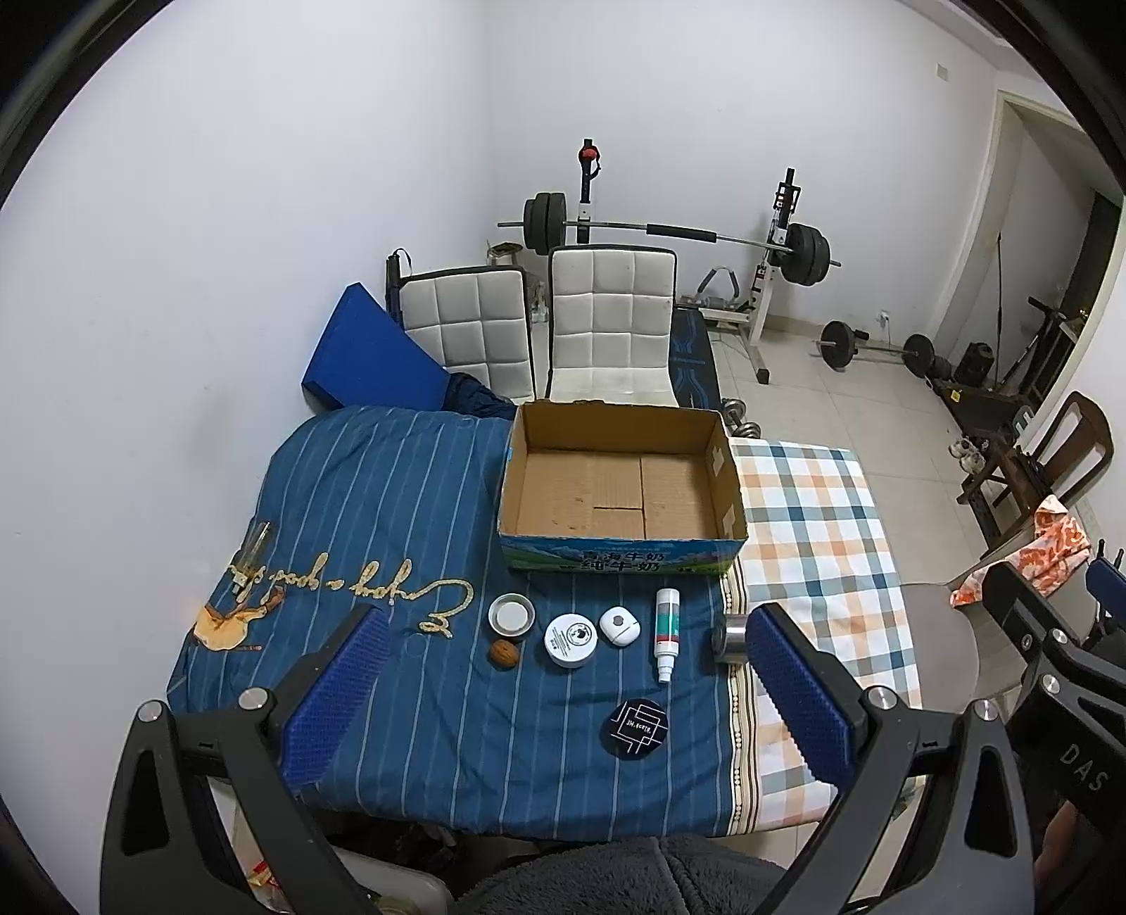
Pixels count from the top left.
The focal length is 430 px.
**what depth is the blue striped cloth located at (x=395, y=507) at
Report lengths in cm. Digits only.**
68.4

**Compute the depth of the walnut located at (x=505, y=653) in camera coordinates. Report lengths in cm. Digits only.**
53.1

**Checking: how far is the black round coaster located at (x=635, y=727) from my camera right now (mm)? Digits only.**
462

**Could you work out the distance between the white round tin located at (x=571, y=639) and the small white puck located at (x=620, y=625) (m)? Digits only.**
0.072

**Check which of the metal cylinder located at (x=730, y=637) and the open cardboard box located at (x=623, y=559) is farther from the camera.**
open cardboard box

